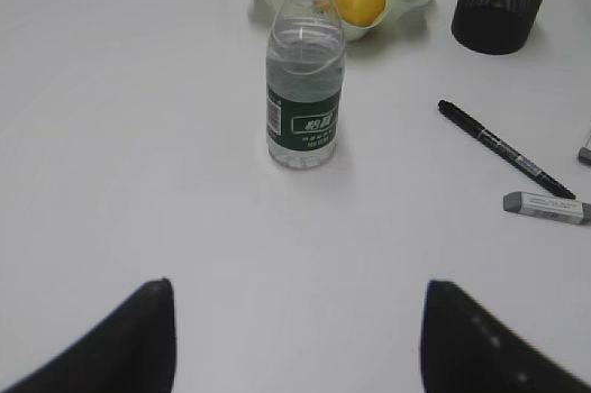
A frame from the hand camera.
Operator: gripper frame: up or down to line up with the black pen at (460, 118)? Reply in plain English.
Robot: Shift down.
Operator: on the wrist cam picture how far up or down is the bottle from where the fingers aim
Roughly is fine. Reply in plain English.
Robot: Nudge it 18 millimetres up.
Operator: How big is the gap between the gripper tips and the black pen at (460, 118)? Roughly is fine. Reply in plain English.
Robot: About 414 millimetres straight-line.
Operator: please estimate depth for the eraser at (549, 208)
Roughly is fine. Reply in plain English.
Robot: Estimated at 428 millimetres.
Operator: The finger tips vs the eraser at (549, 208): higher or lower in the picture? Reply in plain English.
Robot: In the picture, the finger tips appear lower than the eraser at (549, 208).
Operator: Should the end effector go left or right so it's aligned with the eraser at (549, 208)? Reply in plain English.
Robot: Right!
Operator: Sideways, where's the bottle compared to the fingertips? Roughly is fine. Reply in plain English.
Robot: 10 millimetres to the right, roughly.
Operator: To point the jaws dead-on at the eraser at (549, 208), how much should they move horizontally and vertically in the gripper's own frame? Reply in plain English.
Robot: The gripper should go 200 millimetres to the right and 104 millimetres down.
